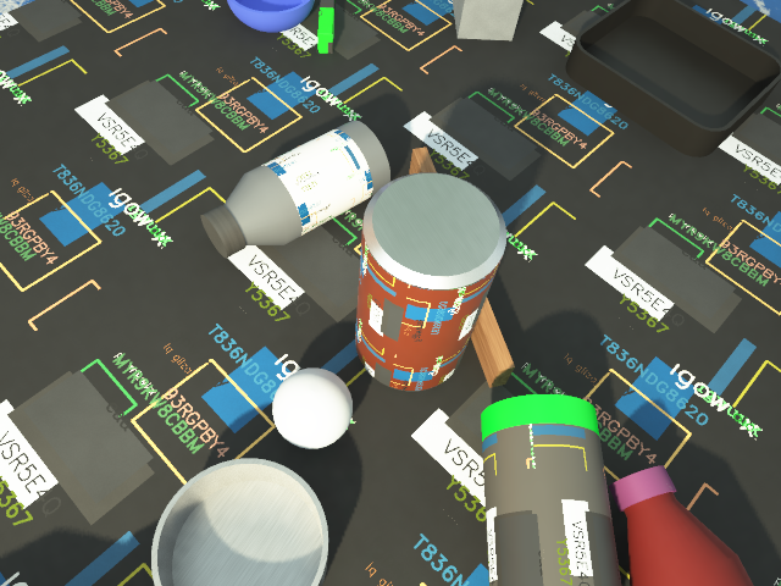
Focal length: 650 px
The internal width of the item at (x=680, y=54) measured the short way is 11.6 cm.
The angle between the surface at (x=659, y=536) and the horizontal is 41°.
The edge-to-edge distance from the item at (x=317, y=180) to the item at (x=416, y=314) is 6.0 cm.
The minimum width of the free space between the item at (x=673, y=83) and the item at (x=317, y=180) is 20.5 cm.
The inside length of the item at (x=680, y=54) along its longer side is 13.3 cm.
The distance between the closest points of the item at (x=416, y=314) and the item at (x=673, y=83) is 23.9 cm.
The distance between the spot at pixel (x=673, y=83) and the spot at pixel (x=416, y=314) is 37.2 cm.
